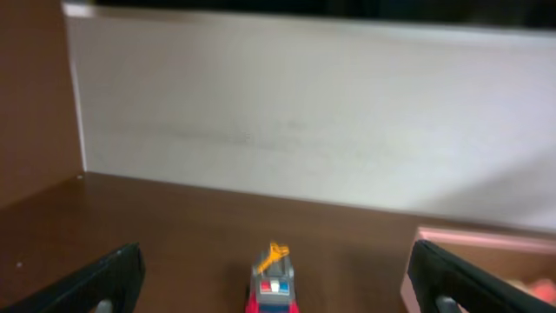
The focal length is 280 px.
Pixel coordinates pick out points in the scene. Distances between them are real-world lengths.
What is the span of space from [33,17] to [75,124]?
9.01 inches

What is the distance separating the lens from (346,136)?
1.998 ft

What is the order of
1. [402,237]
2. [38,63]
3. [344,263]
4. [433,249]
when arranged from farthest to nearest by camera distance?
[38,63], [402,237], [344,263], [433,249]

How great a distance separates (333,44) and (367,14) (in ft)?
0.339

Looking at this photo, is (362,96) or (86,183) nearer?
(362,96)

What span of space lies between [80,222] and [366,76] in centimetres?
60.2

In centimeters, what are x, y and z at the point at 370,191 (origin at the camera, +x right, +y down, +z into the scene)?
(20.6, 7.8, 63.9)

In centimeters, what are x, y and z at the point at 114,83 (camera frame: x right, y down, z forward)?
(-37.9, -17.0, 64.2)

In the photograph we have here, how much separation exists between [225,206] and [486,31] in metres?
0.611

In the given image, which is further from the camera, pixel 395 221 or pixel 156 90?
pixel 156 90

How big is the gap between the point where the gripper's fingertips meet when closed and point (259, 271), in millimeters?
228

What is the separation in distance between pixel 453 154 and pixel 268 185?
0.407 meters

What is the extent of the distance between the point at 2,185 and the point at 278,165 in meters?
0.534

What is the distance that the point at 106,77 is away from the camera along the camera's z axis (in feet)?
2.105

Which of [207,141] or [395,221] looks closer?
[395,221]

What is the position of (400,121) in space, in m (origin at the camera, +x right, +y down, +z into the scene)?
(0.253, -0.075, 0.586)

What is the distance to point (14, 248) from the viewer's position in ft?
1.374

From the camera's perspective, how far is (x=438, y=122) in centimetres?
57.7

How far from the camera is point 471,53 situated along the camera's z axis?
53.2 cm

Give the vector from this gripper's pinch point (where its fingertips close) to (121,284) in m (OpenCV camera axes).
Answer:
(-0.045, 0.004, -0.013)

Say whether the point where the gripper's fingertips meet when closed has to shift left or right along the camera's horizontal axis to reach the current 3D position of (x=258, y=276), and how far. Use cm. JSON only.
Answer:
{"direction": "left", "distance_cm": 2.1}

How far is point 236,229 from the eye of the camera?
51.3 cm

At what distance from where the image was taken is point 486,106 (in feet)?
1.826

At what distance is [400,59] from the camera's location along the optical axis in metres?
0.552

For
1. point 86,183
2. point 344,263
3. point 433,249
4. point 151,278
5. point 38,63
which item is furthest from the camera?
point 86,183

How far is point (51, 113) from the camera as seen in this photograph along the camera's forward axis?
0.609 metres

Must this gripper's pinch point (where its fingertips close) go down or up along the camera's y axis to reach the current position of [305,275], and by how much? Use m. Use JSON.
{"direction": "down", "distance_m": 0.139}
